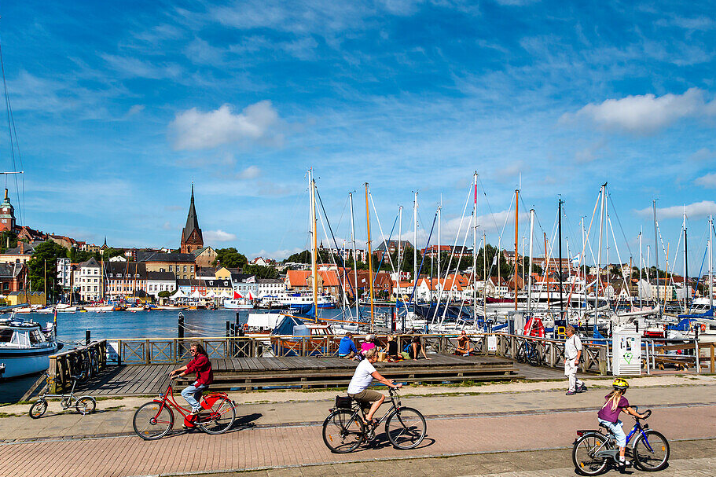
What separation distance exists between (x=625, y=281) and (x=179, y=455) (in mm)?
77337

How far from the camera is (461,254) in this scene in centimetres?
4627

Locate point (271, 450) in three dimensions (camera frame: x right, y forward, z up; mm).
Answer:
(-1444, 10776, -3566)

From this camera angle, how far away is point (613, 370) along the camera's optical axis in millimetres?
21372

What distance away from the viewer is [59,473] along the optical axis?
950 centimetres

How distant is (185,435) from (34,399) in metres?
6.25

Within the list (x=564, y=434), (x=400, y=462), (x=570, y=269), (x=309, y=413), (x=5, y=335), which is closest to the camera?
(x=400, y=462)

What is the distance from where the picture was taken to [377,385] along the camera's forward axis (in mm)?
17141

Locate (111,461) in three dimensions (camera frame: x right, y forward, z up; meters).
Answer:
(-3.84, 10.14, -3.50)

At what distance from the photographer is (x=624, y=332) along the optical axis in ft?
71.2

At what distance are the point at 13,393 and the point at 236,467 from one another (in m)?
21.7

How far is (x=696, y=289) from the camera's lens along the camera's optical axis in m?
78.1

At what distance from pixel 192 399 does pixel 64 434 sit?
249cm

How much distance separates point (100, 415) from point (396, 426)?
7078 millimetres

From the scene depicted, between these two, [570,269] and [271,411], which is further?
[570,269]

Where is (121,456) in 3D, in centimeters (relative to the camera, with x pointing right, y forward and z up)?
(-382, 1049, -353)

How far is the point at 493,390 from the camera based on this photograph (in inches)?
698

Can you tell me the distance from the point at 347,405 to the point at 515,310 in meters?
41.8

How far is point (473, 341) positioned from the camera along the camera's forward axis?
29.0 metres

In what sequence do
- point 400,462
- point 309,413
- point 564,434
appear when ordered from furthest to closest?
1. point 309,413
2. point 564,434
3. point 400,462

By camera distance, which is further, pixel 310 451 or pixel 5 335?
pixel 5 335

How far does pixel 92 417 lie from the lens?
13.8 metres
